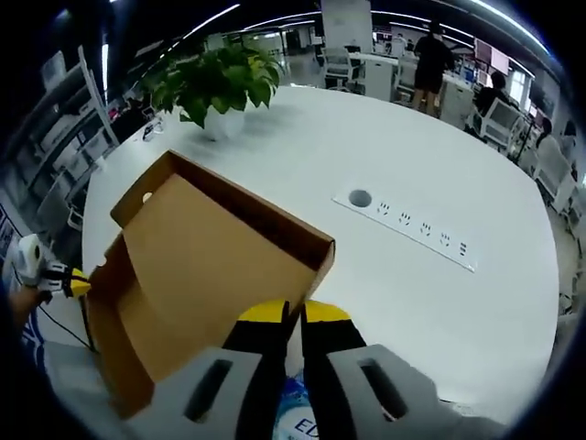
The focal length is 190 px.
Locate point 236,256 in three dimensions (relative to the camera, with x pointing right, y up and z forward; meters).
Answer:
(-0.052, -0.036, 0.169)

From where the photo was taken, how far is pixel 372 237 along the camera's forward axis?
0.905 feet

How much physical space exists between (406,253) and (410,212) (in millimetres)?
85

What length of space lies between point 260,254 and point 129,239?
222mm

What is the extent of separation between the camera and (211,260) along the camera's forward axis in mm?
171

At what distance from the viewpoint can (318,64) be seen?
3586mm

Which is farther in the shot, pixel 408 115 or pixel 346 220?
pixel 408 115

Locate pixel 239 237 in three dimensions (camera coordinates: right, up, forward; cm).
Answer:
(-5.2, -2.0, 18.0)

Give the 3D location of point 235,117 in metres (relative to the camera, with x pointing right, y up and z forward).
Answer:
(-0.174, 0.297, 0.508)

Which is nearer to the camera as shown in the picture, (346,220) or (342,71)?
(346,220)

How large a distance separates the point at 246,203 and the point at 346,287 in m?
0.166

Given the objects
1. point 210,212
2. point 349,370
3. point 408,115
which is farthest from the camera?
point 408,115

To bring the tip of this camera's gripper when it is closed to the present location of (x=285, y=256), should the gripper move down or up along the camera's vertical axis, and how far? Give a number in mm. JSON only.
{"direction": "up", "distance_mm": 22}

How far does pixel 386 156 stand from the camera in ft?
1.296

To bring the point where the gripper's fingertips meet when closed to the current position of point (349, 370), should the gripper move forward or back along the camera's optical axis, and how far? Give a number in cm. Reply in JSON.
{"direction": "back", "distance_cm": 8.2}

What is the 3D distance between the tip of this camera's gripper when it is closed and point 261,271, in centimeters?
5.0

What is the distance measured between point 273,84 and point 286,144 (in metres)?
0.192

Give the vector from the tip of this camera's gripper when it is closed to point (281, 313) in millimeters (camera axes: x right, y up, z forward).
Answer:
(-18, 3, -34)

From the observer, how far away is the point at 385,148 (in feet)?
1.357

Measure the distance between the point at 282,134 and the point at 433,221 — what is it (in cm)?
43.1

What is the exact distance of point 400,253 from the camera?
0.826 ft

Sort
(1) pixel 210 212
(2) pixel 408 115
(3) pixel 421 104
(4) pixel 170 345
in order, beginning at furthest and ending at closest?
(3) pixel 421 104 > (2) pixel 408 115 > (1) pixel 210 212 > (4) pixel 170 345

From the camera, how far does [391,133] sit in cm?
45.9

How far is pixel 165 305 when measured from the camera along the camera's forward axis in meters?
0.149

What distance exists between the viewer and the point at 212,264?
168 millimetres

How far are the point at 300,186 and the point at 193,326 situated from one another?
0.293 meters

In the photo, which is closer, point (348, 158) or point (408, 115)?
point (348, 158)
